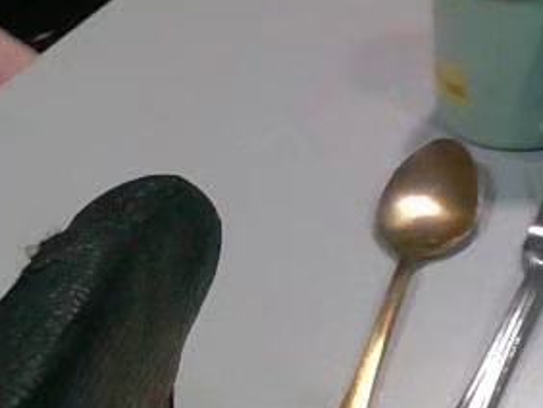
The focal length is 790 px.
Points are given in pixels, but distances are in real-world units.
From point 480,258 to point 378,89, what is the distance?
0.463ft

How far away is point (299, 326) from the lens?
276mm

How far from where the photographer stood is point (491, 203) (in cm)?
31.6

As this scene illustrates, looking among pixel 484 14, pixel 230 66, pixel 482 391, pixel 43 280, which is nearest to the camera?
pixel 43 280

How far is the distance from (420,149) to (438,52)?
4.9 cm

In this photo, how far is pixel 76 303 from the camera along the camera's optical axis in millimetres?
72

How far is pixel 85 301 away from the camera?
72 mm

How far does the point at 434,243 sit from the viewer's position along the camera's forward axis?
29.1 centimetres

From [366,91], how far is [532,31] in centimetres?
11.5

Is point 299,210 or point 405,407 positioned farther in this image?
point 299,210

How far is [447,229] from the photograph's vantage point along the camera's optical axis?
11.47 inches

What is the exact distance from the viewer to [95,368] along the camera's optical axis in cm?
7.0

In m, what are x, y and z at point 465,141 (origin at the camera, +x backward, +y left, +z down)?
(-0.354, -0.089, -0.028)

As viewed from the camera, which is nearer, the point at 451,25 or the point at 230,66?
the point at 451,25

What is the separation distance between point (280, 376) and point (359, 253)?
0.064m

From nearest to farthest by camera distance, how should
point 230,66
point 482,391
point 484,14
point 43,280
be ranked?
point 43,280 → point 482,391 → point 484,14 → point 230,66

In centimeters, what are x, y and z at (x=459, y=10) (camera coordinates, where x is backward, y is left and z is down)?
(-31.6, -7.8, -8.0)

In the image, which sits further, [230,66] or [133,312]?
[230,66]

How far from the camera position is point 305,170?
35.3 cm

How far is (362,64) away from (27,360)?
37.9 cm

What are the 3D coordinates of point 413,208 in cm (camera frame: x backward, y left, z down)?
(-29.4, -5.4, 0.2)

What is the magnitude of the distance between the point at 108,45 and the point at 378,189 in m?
0.230

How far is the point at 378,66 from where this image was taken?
16.66 inches
